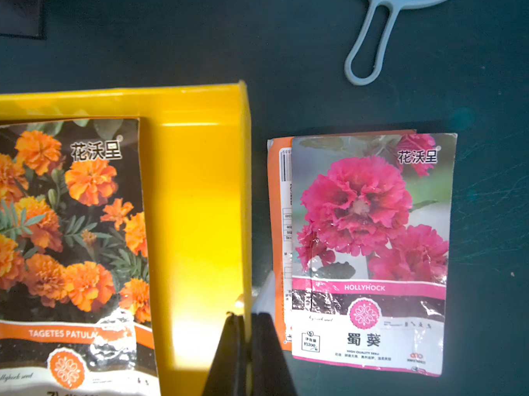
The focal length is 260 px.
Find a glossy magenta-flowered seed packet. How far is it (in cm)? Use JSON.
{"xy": [370, 185], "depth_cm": 19.3}
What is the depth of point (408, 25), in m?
0.189
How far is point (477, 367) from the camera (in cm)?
21.0
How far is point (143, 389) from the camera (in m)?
0.143
